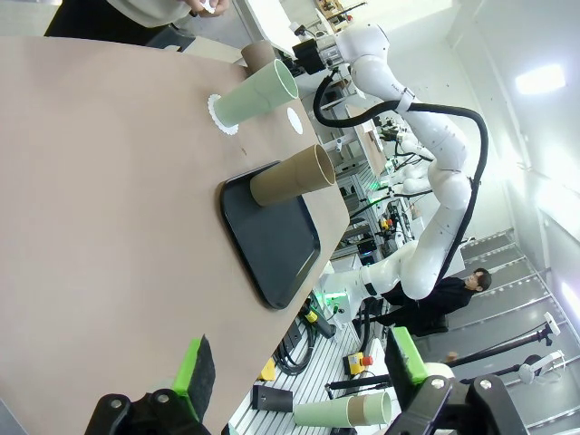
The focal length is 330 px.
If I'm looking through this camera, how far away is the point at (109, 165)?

0.37 m

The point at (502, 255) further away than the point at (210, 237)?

yep

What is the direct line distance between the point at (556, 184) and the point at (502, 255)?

2.30 m

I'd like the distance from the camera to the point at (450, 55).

4.43 m

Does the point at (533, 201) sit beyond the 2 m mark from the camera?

yep

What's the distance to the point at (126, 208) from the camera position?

0.38 m

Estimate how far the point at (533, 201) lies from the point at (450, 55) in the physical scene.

2.65 m

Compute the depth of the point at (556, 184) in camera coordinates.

2.70 m

